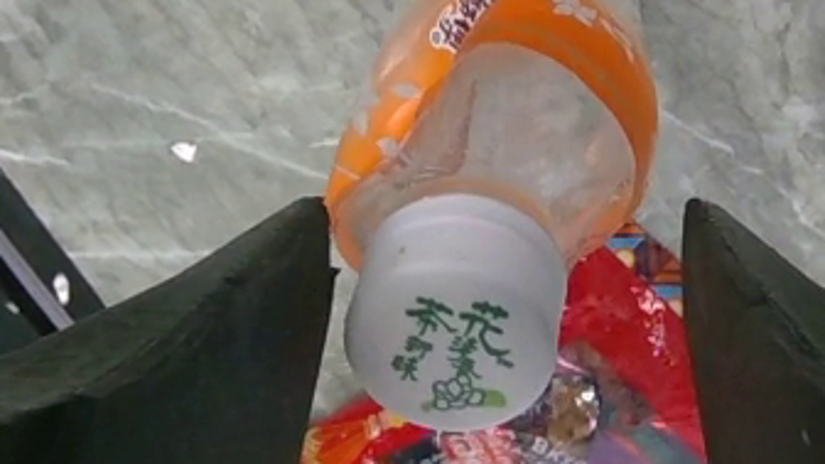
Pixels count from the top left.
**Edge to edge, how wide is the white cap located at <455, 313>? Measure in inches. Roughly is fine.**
1 in.

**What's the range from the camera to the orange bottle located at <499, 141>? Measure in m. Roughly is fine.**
0.15 m.

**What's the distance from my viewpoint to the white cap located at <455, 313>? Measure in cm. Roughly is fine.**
13 cm.

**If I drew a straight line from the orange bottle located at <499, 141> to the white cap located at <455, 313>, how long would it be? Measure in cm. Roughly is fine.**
3 cm.

